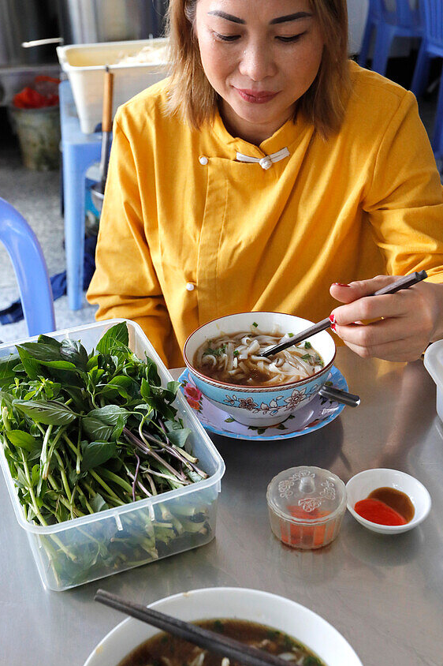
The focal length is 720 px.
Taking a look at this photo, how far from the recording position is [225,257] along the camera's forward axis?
4.96 ft

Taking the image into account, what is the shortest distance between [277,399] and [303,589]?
0.90 feet

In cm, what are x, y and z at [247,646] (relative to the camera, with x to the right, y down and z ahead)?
(2, 27, 61)

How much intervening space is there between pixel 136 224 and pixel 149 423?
2.27ft

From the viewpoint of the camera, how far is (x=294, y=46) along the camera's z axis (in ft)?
4.17

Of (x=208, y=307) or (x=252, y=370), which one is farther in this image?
(x=208, y=307)

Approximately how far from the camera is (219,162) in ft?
4.89

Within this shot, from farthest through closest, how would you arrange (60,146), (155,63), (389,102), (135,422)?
(60,146)
(155,63)
(389,102)
(135,422)

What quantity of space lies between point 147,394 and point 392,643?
1.44 feet

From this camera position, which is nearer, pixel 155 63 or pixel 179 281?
pixel 179 281

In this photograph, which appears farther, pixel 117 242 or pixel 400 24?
pixel 400 24

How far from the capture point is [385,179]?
57.0 inches

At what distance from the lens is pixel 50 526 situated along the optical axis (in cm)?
81

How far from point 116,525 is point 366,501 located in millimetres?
350

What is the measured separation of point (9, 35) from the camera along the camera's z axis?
440cm

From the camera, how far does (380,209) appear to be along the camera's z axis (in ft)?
4.83

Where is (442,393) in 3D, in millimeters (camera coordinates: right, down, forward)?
(337, 92, 1089)

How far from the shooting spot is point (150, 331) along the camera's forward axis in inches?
61.8

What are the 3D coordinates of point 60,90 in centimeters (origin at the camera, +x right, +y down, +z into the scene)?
(-78, -116, 355)

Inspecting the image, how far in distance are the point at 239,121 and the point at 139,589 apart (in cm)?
100

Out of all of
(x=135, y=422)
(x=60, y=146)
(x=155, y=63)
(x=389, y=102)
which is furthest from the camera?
(x=60, y=146)

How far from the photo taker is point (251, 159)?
1472 mm

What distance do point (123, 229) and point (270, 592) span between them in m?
0.93
